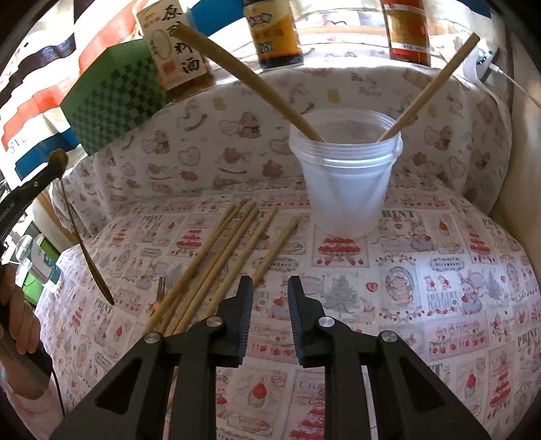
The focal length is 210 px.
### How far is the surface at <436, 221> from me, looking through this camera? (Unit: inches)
That's 7.1 in.

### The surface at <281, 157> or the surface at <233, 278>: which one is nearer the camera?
Should be the surface at <233, 278>.

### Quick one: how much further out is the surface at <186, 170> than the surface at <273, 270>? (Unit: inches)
About 3.8 in further away.

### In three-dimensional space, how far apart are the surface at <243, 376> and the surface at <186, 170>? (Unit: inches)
I get 11.0 in.

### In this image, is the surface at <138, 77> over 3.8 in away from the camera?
Yes.

